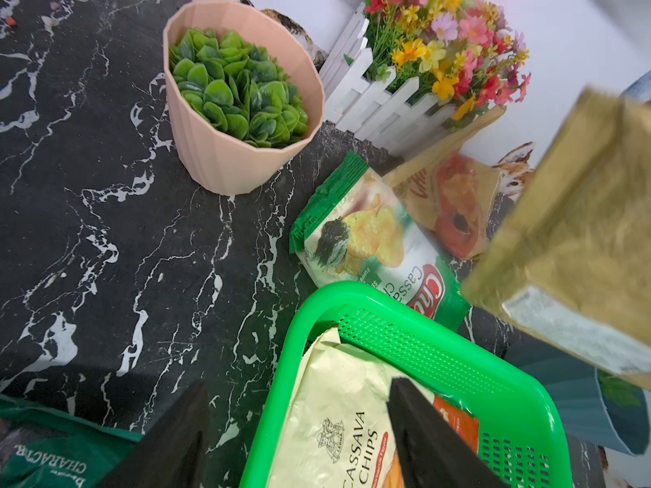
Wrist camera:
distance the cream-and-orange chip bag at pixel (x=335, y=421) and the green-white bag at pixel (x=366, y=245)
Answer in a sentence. The 3D distance between the cream-and-orange chip bag at pixel (x=335, y=421) and the green-white bag at pixel (x=366, y=245) comes to 19.3 centimetres.
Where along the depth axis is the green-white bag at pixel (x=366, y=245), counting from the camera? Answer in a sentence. From where the picture was taken, the green-white bag at pixel (x=366, y=245) is about 36.7 centimetres away.
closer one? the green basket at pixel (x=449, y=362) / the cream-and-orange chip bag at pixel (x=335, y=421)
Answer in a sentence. Looking at the green basket at pixel (x=449, y=362) and the cream-and-orange chip bag at pixel (x=335, y=421), the camera sits closer to the cream-and-orange chip bag.
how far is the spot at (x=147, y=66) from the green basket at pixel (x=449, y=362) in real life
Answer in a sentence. Going straight from the green basket at pixel (x=449, y=362) to the spot at (x=147, y=66) covers 47.0 centimetres.
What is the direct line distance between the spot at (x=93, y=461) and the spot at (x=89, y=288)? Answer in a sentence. Taking depth into account, the spot at (x=93, y=461) and the spot at (x=89, y=288) are 12.4 centimetres apart.
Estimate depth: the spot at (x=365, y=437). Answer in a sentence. Along the camera's viewing axis, the spot at (x=365, y=437) is 27.9 centimetres out.
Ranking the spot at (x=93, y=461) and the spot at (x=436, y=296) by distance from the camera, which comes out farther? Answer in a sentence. Between the spot at (x=93, y=461) and the spot at (x=436, y=296), the one lying at greater depth is the spot at (x=436, y=296).
